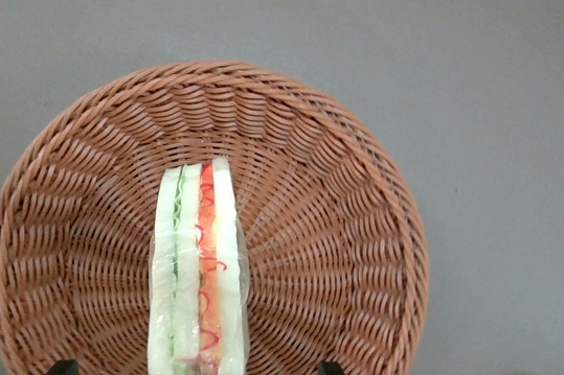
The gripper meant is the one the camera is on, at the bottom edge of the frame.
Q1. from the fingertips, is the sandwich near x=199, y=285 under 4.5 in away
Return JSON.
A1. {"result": true}

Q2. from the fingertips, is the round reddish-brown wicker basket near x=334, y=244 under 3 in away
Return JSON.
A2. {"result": false}

